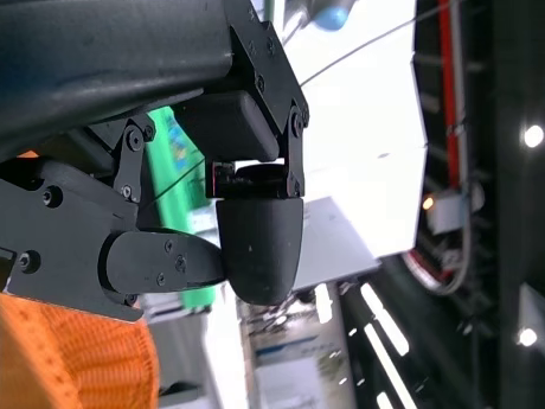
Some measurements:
The spot at x=521, y=359 vs the spot at x=365, y=25: how much deeper into the scene is the first in cm? 222 centimetres
For the log: distance between the spot at x=451, y=126 and the spot at x=311, y=254 in cm? 332 centimetres
I need to know if the spot at x=311, y=254 is closer than 110 centimetres to the camera. No
which one closer to camera, the spot at x=327, y=228 or the spot at x=451, y=126? The spot at x=327, y=228
distance camera the spot at x=424, y=32
Use cm. 451 centimetres
